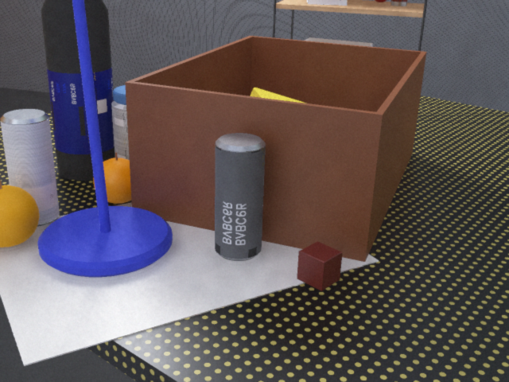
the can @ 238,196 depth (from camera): 63.2 cm.
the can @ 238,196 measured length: 13.9 cm.
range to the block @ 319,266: 60.8 cm.
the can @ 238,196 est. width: 5.1 cm.
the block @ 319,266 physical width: 4.8 cm.
